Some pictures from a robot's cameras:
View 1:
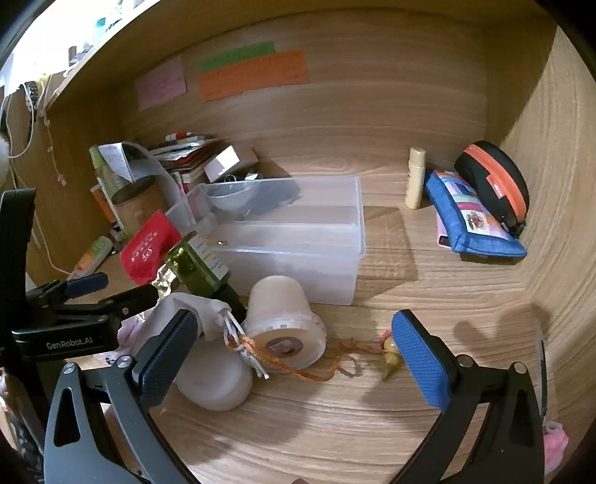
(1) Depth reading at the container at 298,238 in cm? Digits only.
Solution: 32.7
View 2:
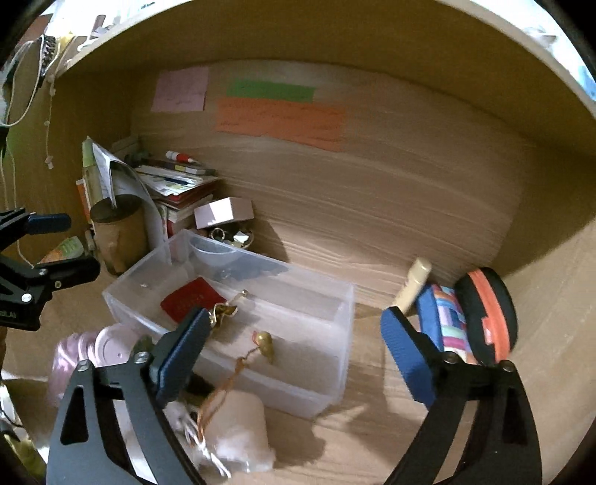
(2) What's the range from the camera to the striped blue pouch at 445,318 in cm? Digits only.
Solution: 25.1
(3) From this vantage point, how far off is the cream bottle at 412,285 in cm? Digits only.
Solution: 30.4
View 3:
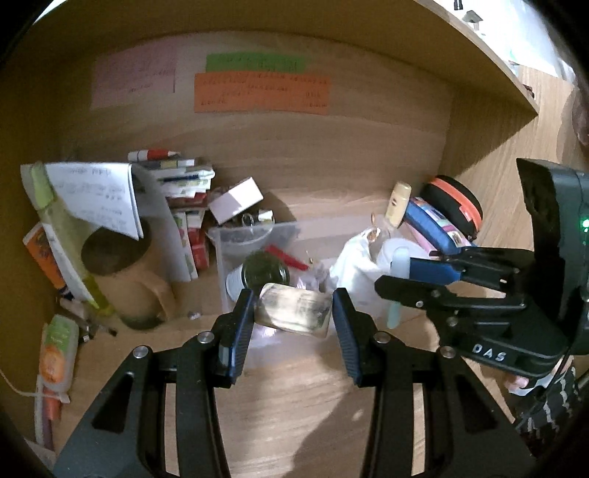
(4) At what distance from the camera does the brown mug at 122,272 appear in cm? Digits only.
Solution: 16.2
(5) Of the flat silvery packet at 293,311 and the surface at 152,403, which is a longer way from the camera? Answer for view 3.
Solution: flat silvery packet at 293,311
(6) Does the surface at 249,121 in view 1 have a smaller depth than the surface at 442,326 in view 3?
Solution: no
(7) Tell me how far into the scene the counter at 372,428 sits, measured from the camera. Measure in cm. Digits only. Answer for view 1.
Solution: 12.7
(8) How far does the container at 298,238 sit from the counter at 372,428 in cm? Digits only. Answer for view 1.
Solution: 25.6
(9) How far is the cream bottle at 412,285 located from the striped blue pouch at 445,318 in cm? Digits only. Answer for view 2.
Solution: 7.2
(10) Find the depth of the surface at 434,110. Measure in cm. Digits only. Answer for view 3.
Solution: 35.6
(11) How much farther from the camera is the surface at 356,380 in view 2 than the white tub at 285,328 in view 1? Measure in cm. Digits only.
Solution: 9.3
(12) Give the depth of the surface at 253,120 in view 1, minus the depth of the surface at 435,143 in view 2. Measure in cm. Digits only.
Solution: 11.5
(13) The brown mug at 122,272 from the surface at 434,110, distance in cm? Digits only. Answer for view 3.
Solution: 58.1
